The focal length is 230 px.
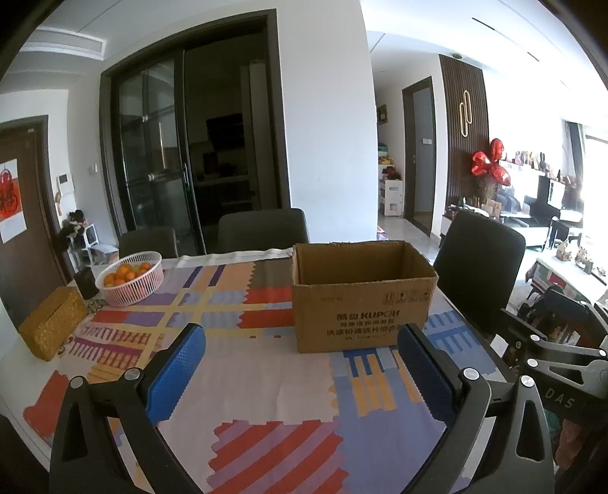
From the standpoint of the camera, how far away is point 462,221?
76.8cm

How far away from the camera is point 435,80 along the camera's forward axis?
1.757m

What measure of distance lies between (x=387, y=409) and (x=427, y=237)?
296.1 cm

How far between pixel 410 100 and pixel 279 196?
9.658 ft

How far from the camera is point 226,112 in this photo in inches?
58.21

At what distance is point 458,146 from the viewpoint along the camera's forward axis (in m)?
1.920

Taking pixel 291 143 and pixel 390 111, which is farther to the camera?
pixel 390 111

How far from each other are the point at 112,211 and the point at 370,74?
7.374ft

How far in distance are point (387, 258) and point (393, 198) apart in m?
3.442

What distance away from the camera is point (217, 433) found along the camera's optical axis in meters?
0.251

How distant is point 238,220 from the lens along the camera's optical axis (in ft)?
3.031

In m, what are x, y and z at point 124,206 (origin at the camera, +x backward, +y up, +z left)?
(-1.564, 0.446, 1.533)

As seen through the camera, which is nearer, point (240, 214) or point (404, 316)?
point (404, 316)

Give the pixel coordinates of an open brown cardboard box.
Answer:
(363,304)

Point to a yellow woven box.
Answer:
(53, 322)

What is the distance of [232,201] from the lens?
6.081 feet

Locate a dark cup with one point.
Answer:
(86,283)

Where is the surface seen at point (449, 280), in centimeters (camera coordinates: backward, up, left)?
(-80.8, -9.0, -60.0)

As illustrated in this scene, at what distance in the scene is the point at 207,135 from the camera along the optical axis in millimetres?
1558

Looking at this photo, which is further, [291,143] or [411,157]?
[411,157]
